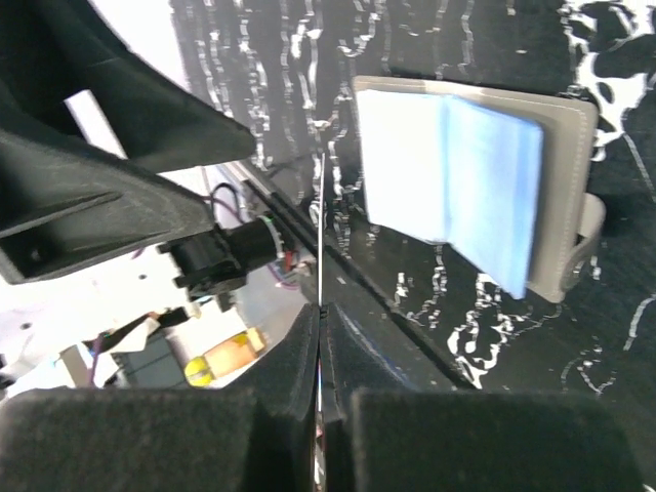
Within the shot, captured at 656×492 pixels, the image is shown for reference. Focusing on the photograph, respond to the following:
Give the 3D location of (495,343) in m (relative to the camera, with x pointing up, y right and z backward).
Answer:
(-0.068, 0.116, -0.306)

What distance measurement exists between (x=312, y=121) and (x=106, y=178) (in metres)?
0.26

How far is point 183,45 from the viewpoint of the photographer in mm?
628

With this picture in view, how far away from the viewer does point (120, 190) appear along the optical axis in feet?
0.55

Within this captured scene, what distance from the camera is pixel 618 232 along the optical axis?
198mm

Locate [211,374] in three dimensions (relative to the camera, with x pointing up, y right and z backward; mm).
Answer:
(-280, -253, -959)

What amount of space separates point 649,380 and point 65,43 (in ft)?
1.07

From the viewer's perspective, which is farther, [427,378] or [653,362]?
[427,378]

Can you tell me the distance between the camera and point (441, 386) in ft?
1.32

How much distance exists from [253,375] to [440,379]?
350 mm

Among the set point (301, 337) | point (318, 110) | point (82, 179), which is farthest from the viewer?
point (318, 110)

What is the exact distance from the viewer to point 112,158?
0.538 feet

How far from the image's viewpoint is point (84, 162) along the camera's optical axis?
0.16m

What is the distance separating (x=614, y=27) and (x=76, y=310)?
493mm

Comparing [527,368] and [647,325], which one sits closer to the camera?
[647,325]

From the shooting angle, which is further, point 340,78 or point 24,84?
point 340,78

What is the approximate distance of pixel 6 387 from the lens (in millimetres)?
429

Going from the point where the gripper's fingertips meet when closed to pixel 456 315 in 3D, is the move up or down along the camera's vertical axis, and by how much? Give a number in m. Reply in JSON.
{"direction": "down", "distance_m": 0.031}

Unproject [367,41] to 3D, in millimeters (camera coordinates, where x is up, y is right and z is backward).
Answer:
(134, 26, -292)

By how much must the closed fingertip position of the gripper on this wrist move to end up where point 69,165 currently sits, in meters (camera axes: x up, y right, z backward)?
(0.050, -0.092, -0.012)

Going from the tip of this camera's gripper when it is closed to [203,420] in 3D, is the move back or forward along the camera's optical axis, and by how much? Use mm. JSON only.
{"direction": "back", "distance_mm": 117}

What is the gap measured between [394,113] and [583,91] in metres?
0.11

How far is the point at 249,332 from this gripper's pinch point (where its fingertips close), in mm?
899

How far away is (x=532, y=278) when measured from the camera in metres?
0.24

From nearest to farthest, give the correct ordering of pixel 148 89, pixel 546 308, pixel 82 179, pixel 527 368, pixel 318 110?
pixel 82 179
pixel 148 89
pixel 546 308
pixel 527 368
pixel 318 110

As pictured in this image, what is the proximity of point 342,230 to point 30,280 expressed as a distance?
0.967 feet

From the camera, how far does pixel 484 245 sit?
0.823 feet
